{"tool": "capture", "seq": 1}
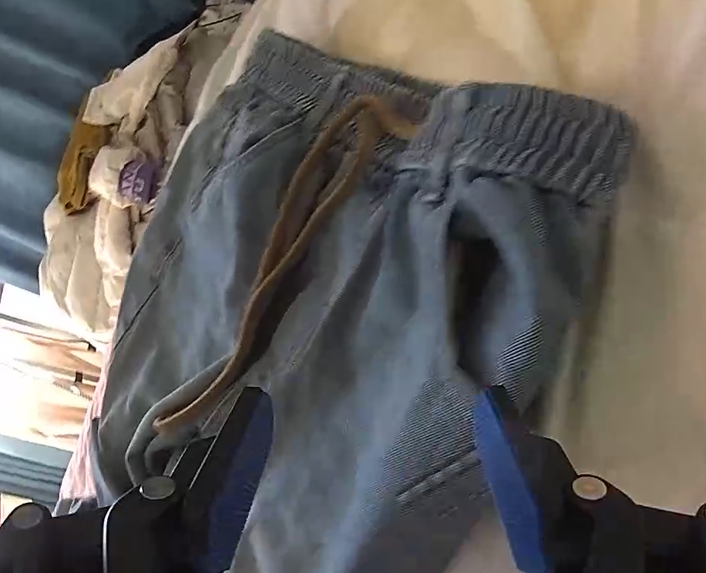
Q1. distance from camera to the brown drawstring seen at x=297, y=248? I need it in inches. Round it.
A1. 12in

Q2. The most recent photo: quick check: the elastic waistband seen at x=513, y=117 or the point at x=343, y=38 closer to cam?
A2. The elastic waistband seen at x=513, y=117

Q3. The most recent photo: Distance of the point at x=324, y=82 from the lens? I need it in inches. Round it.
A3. 13in

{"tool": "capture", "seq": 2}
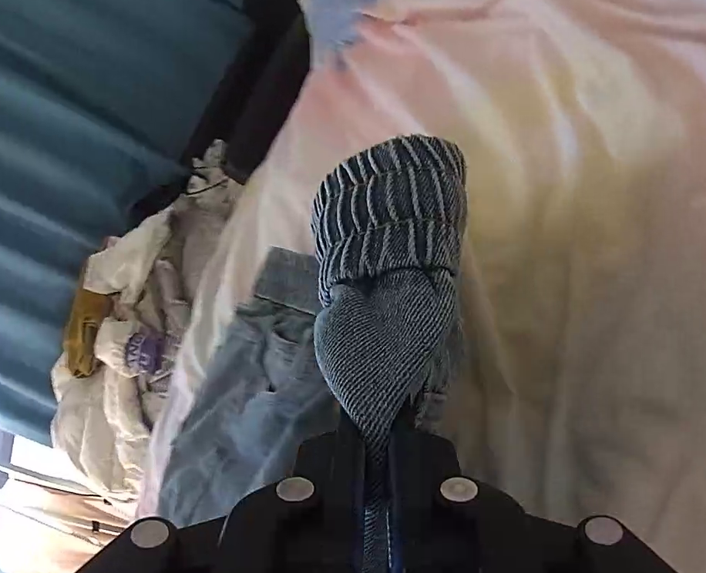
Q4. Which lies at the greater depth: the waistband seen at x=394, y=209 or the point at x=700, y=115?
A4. The point at x=700, y=115

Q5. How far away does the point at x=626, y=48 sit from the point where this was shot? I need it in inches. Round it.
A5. 8in

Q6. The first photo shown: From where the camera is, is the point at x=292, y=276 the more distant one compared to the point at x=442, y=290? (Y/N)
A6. Y

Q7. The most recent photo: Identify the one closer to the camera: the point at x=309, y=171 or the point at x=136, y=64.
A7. The point at x=309, y=171

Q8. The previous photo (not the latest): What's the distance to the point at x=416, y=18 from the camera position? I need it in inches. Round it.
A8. 12in

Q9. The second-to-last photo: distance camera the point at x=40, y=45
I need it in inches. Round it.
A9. 42in

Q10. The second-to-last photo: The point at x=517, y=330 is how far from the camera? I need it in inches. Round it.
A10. 7in

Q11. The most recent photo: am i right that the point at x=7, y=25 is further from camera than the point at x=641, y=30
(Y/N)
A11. Y

